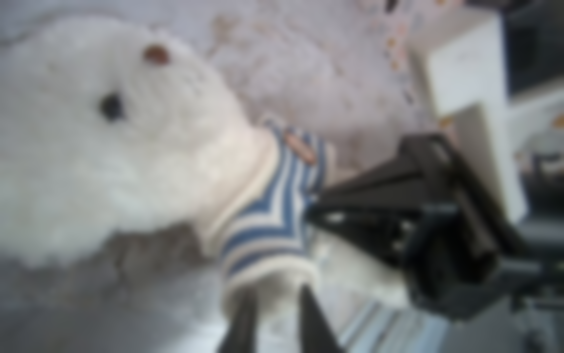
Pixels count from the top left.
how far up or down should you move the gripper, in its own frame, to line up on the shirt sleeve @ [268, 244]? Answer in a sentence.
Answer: That's 11 mm up, gripper frame.
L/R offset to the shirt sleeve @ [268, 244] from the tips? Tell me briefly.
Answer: Maybe 5 mm to the left.
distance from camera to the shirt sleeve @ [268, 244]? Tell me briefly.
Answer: Approximately 110 mm.
